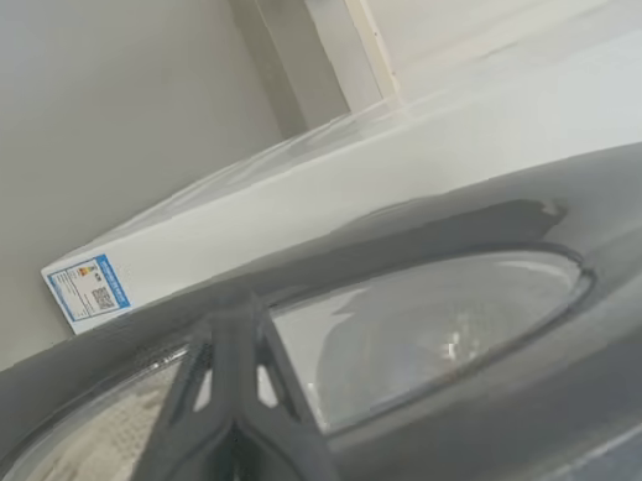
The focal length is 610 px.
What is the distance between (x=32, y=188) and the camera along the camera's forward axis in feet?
2.249

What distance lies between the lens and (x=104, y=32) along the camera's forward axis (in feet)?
2.729

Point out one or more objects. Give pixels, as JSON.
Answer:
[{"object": "door", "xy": [573, 198]}]

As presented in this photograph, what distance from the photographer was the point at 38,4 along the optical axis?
748mm

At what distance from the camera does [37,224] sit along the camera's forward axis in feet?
2.230

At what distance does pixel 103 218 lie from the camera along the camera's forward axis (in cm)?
75.1

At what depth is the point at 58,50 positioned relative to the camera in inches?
29.94

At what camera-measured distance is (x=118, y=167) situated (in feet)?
2.616
